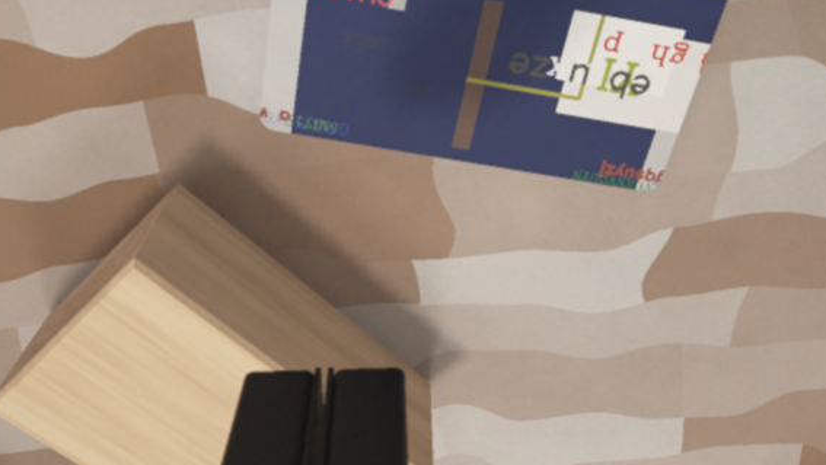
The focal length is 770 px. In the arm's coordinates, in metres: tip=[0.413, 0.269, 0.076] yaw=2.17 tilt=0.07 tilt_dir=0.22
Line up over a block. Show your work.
Block: pixel (181, 359)
Where the gripper would land: (356, 182)
Offset right in the picture ≈ -0.033 m
Offset up in the picture ≈ -0.021 m
Picture right, in the arm's axes = (cos(yaw), sin(yaw)) = (cos(2.17), sin(2.17)) = (-0.564, 0.826)
Picture up, in the arm's axes = (-sin(yaw), cos(yaw)) = (-0.826, -0.564)
Move = offset right × picture right + offset up × picture up = -0.033 × (-0.564, 0.826) + (-0.021) × (-0.826, -0.564) = (0.036, -0.015) m
New position = tip + move = (0.413, 0.269) + (0.036, -0.015) = (0.449, 0.254) m
Distance to move = √(0.036² + (-0.015)²) = 0.039 m
Lined up before moving (within 0.02 m)? 0.039 ≥ 0.02, so no
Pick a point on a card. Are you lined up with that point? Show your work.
Card: pixel (487, 22)
Where the gripper would land: (356, 182)
Offset right in the picture ≈ 0.027 m
Offset up in the picture ≈ 0.035 m
Picture right, in the arm's axes = (cos(yaw), sin(yaw)) = (cos(2.17), sin(2.17)) = (-0.564, 0.826)
Picture up, in the arm's axes = (-sin(yaw), cos(yaw)) = (-0.826, -0.564)
Move = offset right × picture right + offset up × picture up = 0.027 × (-0.564, 0.826) + 0.035 × (-0.826, -0.564) = (-0.044, 0.003) m
New position = tip + move = (0.413, 0.269) + (-0.044, 0.003) = (0.369, 0.272) m
Distance to move = √((-0.044)² + 0.003²) = 0.044 m
Lined up (within 0.02 m)? 0.044 ≥ 0.02, so no
